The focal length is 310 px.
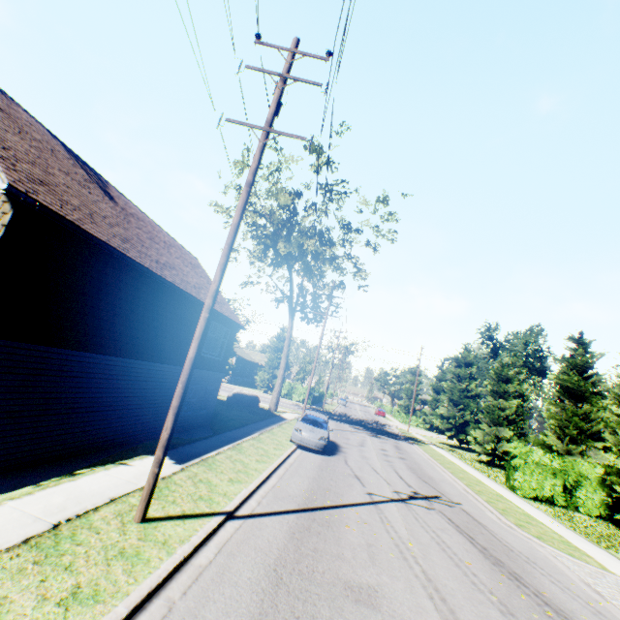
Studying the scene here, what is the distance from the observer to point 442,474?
61.1ft

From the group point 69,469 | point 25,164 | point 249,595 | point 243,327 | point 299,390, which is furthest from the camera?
point 299,390

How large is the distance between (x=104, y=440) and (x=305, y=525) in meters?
8.74

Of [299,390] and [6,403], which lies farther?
[299,390]

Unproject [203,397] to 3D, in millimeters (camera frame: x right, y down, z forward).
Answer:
(-6480, 5356, 18938)

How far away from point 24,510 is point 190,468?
4202mm

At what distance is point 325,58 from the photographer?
27.0 ft

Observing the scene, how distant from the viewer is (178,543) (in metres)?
5.44

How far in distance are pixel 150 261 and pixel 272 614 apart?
39.3ft

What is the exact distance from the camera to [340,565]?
623 cm

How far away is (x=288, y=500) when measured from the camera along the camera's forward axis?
886 cm

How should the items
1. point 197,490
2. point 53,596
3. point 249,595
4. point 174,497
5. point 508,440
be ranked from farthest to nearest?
point 508,440 → point 197,490 → point 174,497 → point 249,595 → point 53,596

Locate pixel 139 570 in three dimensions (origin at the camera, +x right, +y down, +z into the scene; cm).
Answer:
(-253, 385, 459)

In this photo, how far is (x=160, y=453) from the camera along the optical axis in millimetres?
6016

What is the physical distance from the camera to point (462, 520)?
35.5 ft

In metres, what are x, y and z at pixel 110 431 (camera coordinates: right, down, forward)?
(-7.69, 4.70, 11.98)

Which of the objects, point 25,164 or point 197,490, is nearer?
point 197,490

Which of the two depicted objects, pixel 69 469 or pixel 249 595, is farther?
pixel 69 469

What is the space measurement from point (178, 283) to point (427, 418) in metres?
53.9

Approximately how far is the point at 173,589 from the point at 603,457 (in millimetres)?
28628

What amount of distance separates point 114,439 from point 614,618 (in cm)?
1549

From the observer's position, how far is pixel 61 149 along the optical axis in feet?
40.0

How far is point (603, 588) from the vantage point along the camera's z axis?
8156 mm
